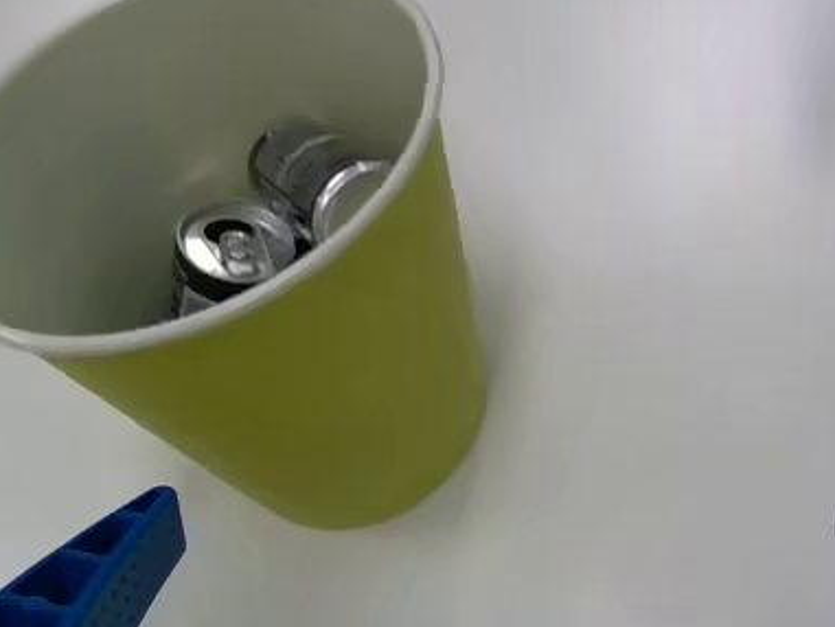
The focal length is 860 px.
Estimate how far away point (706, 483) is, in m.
0.446
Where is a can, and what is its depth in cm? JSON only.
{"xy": [220, 251], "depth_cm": 38.4}
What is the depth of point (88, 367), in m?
0.281
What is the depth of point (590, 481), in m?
0.456
